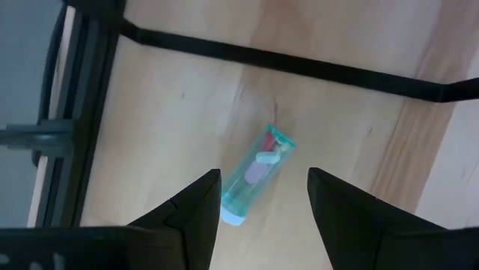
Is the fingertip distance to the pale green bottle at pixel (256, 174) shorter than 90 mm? Yes.
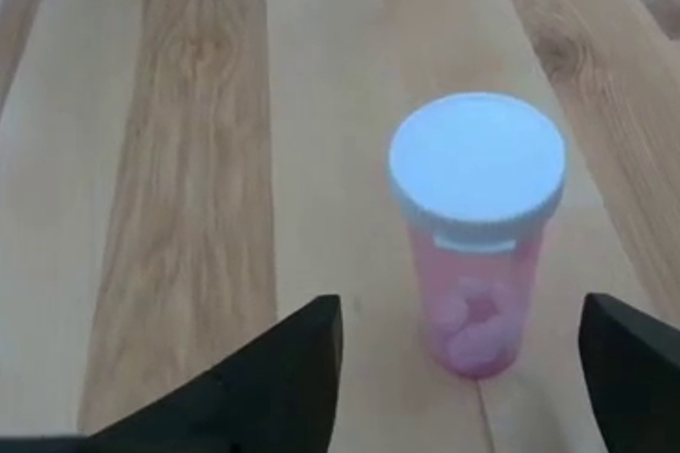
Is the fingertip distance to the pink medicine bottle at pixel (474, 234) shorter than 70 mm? Yes.
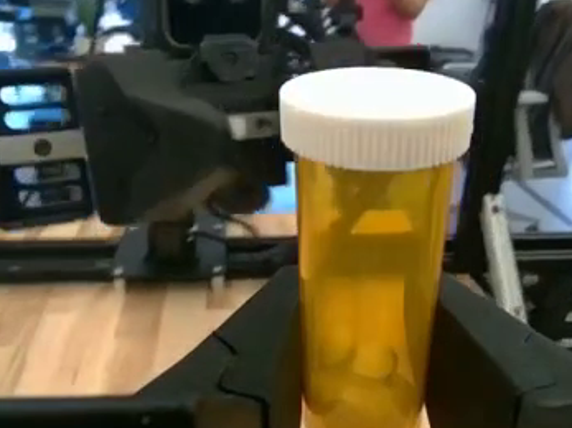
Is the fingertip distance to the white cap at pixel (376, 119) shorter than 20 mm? No.
